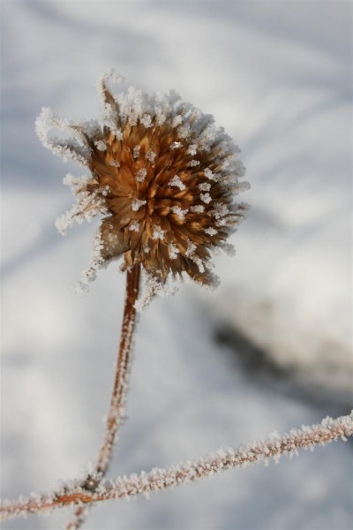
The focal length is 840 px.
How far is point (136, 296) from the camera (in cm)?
11.0
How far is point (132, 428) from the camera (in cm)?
14.7
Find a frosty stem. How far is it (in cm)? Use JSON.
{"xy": [120, 371], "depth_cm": 11.1}
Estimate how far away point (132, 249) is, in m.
0.11
